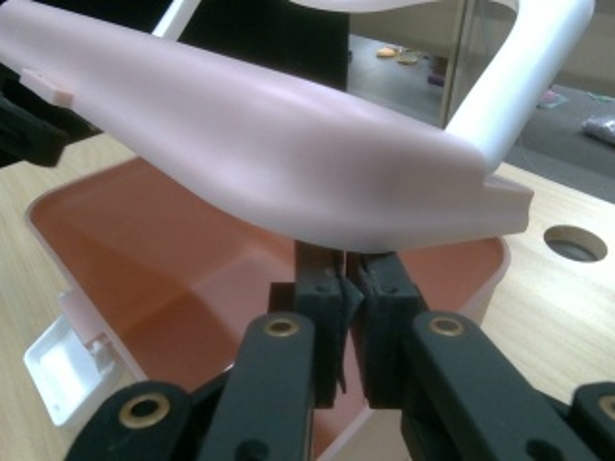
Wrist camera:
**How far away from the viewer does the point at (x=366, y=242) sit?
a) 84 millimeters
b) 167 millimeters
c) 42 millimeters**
a) 84 millimeters

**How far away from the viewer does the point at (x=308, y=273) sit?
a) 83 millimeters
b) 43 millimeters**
a) 83 millimeters

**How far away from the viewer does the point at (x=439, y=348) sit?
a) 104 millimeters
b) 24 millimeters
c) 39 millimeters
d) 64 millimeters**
d) 64 millimeters

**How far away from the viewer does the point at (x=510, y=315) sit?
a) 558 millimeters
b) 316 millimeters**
b) 316 millimeters

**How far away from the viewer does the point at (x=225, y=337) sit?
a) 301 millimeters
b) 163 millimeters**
a) 301 millimeters

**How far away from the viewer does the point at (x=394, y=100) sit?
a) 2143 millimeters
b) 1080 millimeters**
a) 2143 millimeters

